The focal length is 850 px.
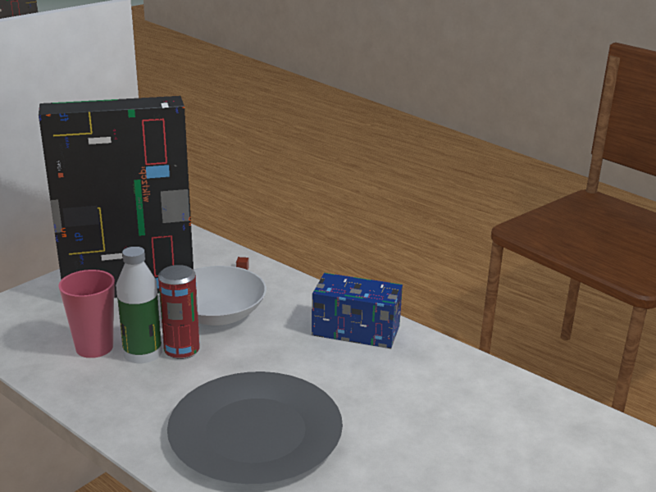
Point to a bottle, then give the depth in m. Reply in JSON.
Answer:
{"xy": [138, 309], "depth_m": 1.204}

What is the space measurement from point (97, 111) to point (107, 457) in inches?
20.02

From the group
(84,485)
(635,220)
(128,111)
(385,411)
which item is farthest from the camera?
(635,220)

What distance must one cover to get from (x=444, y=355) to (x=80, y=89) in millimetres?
819

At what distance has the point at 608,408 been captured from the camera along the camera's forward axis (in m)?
1.175

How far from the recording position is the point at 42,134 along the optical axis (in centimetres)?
125.7

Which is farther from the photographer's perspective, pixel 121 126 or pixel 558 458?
pixel 121 126

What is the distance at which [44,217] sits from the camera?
1.580 meters

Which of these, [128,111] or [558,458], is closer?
[558,458]

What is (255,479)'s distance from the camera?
1.017 m

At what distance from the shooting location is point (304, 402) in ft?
3.798

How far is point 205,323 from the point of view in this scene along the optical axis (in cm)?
131.1

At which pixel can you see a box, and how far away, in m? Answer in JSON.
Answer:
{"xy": [356, 310], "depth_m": 1.279}

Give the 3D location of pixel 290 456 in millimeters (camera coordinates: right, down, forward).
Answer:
(-47, 263, 1064)

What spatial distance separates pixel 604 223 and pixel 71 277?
4.397ft

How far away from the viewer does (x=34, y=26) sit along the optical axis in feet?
4.733

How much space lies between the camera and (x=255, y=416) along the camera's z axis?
3.731ft

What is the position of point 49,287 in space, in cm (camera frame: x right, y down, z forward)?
(-47.0, 7.0, 143.6)

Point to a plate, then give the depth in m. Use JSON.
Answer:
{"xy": [254, 427], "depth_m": 1.116}

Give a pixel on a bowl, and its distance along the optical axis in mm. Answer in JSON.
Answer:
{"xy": [227, 293], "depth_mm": 1413}

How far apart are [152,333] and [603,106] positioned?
4.565ft
